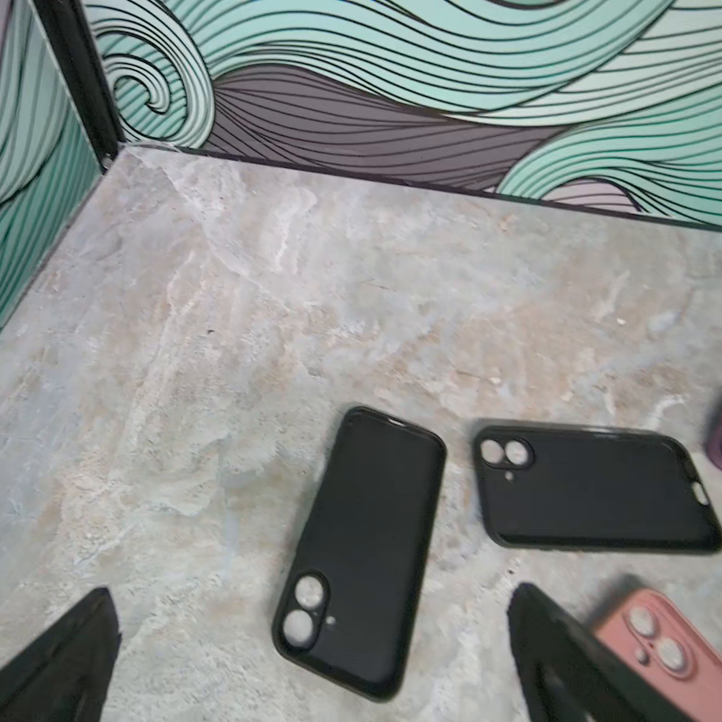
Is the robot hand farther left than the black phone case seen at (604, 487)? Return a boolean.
true
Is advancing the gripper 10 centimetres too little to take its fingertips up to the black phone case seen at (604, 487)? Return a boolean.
true
